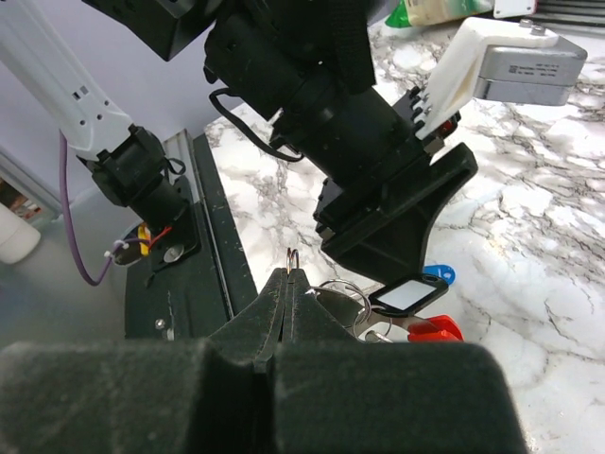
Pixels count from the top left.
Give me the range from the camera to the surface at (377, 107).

20.2 centimetres

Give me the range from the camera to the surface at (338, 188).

22.1 centimetres

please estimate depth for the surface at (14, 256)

66.0 centimetres

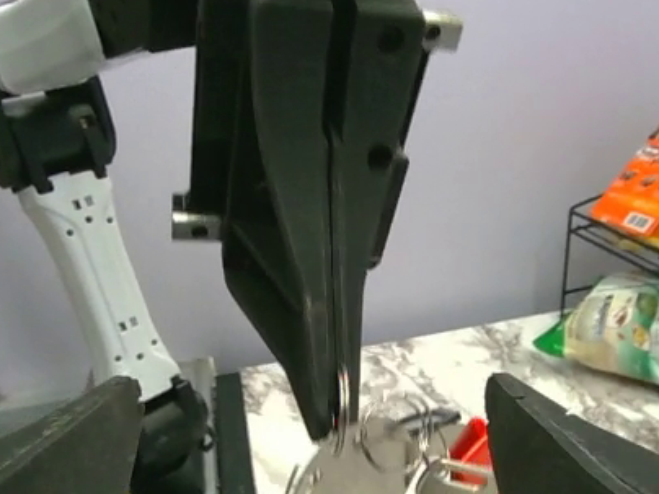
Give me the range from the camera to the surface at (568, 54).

83.1 centimetres

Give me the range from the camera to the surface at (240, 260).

22.0 centimetres

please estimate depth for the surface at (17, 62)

43.3 centimetres

